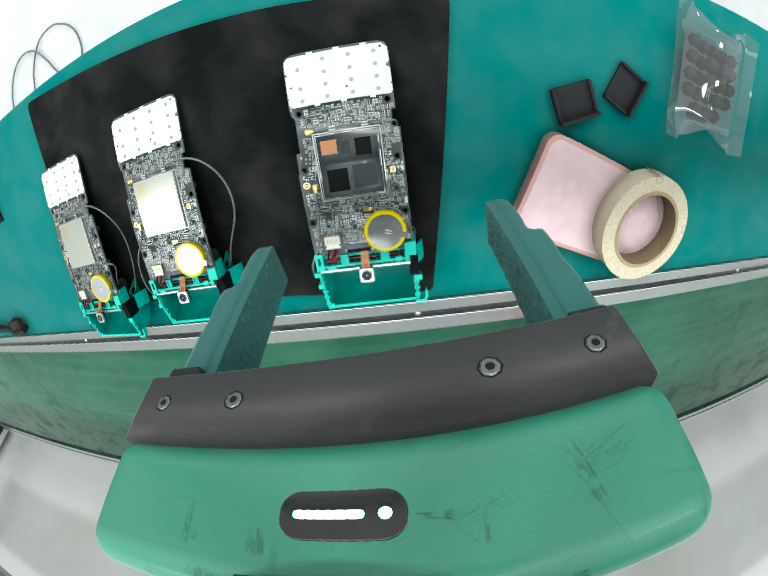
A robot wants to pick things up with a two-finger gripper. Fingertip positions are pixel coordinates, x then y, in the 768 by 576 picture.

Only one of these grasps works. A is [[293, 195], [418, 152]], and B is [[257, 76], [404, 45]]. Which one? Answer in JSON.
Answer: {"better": "A", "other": "slips"}

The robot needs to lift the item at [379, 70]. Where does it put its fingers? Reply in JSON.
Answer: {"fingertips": [[289, 195], [424, 171]]}

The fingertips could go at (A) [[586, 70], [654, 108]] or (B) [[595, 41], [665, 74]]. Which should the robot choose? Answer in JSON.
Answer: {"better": "A", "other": "slips"}

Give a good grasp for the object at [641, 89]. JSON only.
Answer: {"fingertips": [[604, 62], [643, 112]]}

